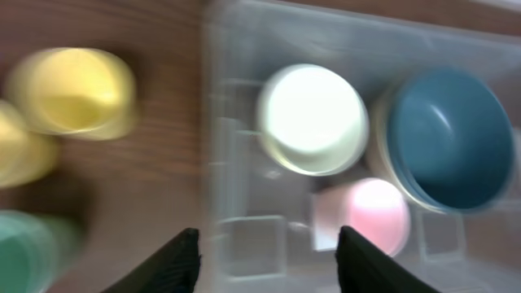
1. After a left-right mirror of this image, would the pink cup sit in the right or left half?
Left.
2. To centre the pink cup in the shot, which way should the camera pan, right or left?
Right.
